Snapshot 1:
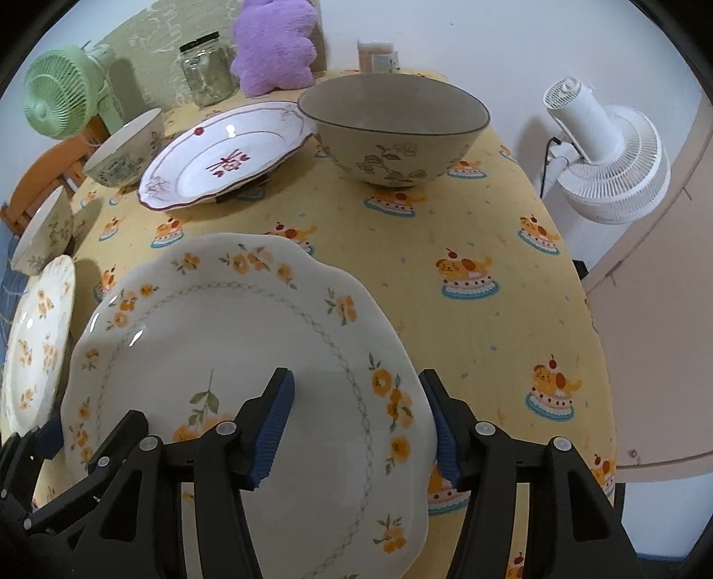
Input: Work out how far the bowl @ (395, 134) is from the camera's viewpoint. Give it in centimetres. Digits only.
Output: 11.3
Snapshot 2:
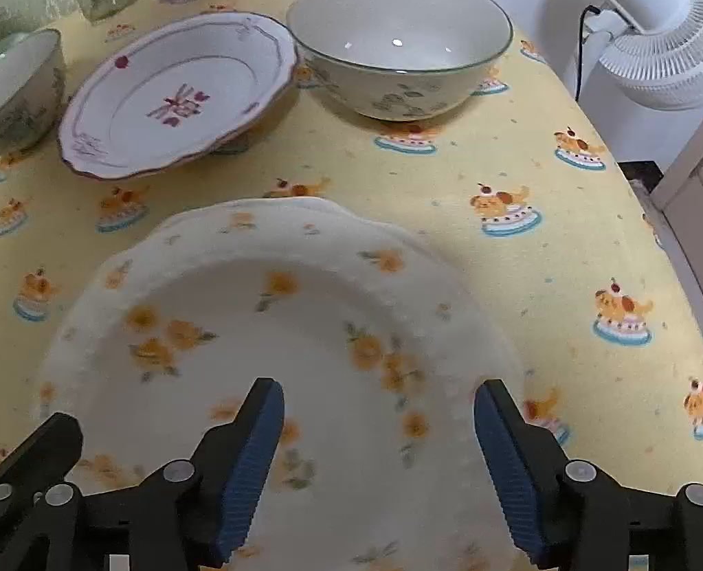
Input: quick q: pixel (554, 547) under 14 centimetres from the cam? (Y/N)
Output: Y
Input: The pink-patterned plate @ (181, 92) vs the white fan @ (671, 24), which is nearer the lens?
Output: pink-patterned plate
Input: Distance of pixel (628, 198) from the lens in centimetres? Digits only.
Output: 22.3
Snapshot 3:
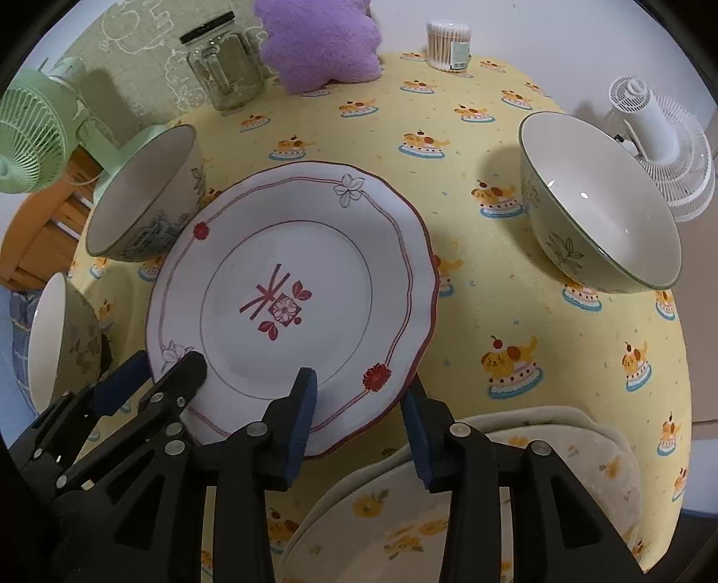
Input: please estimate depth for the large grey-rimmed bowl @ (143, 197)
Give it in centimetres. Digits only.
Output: 18.2
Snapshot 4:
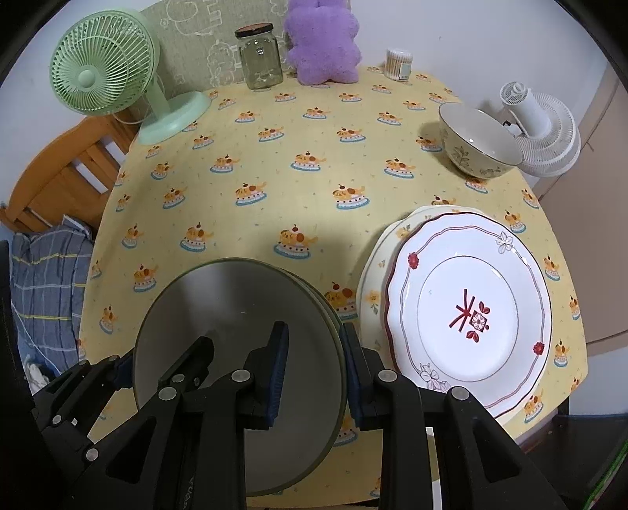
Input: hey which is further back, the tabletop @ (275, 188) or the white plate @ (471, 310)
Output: tabletop
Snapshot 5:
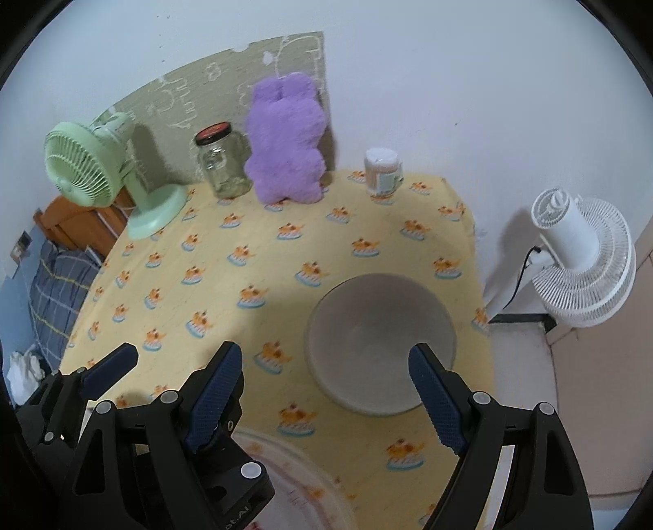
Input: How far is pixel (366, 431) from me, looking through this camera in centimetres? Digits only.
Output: 21.3
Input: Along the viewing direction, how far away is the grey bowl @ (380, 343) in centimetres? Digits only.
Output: 21.3
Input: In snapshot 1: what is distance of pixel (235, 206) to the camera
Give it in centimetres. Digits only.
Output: 19.4
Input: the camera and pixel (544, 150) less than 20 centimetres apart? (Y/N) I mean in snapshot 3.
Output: Y
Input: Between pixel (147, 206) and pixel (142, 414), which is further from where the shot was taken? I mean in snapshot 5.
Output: pixel (147, 206)
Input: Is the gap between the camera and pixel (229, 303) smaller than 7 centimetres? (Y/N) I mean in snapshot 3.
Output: N
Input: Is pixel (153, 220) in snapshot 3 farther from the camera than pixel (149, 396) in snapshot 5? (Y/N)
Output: N
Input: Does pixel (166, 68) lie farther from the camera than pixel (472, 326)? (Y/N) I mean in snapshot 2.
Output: Y
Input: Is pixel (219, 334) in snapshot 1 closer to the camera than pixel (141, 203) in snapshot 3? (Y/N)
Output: Y
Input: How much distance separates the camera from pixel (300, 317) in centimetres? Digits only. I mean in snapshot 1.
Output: 12.6
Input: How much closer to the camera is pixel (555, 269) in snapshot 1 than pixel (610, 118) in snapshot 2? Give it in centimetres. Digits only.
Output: 69.2
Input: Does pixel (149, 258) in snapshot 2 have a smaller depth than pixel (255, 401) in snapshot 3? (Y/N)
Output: N
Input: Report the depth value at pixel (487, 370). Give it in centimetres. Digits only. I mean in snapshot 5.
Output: 22.8
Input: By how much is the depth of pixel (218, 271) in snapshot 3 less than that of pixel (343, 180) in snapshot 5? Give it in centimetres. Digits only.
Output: 26.9
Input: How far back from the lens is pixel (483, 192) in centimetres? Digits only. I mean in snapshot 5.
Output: 44.7
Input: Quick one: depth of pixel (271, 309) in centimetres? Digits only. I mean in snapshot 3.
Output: 15.5
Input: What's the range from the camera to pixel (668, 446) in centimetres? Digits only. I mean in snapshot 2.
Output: 15.9
